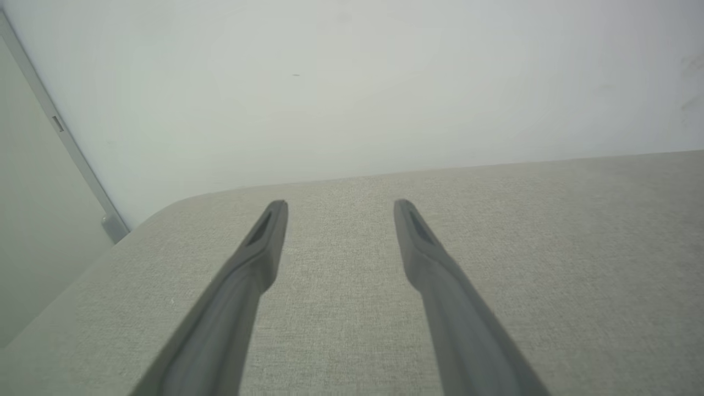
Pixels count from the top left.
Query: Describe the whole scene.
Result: Two grey gripper fingers reach up from the bottom of the view over a wide, greyish-beige fabric-like surface. Behind it is a plain pale wall with a few faint marks, and a slanting grey strip edges a pale panel on the left. No loose objects are lying on the surface.
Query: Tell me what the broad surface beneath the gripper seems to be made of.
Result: It seems to be covered in a woven, greyish-beige fabric.
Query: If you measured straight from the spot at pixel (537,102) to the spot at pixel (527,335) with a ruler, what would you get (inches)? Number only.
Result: 21.6
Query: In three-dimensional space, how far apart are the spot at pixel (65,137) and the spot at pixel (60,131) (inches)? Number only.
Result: 0.7
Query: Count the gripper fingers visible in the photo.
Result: There are two gripper fingers visible.
